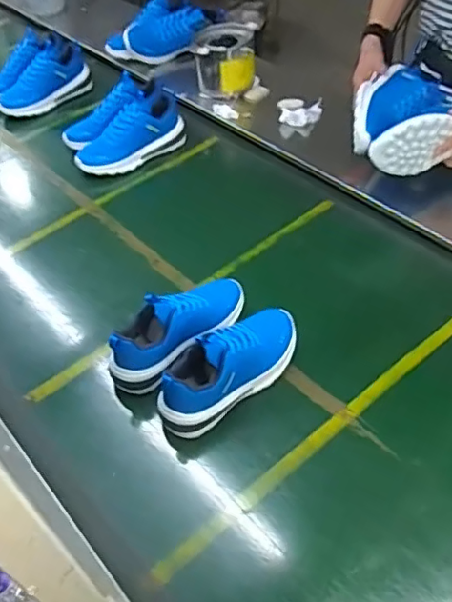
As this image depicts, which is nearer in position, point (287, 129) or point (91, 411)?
point (91, 411)

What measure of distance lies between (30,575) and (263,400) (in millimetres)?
506

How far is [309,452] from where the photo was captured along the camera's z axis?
784 mm

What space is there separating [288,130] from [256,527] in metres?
0.938

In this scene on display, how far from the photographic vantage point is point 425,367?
1.257 metres

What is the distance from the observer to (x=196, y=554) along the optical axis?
68.0cm

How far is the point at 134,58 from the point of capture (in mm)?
1562

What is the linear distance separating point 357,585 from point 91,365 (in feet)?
1.660

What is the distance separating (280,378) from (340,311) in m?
0.272

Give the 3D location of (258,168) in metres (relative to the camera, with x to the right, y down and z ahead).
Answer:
(0.079, -0.326, 1.440)

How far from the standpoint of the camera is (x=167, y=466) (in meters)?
0.770

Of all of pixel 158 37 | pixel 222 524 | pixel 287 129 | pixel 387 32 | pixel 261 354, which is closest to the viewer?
pixel 222 524

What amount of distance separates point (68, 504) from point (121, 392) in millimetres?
192

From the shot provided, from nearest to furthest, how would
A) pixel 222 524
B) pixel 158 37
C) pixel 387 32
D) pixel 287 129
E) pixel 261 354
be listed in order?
pixel 222 524 < pixel 261 354 < pixel 387 32 < pixel 287 129 < pixel 158 37

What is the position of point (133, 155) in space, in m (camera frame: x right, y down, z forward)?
(-0.209, -0.322, 1.278)

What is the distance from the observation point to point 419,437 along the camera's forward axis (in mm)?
1244

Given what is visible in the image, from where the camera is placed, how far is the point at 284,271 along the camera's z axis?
3.543 ft

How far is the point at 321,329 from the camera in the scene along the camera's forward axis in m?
1.072

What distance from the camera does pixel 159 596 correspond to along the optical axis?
0.642 metres

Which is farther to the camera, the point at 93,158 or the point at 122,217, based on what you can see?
the point at 122,217

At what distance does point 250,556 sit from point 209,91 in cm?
113.7

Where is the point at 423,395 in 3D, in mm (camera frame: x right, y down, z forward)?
(435, 211, 1252)

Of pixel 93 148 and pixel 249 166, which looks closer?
pixel 93 148
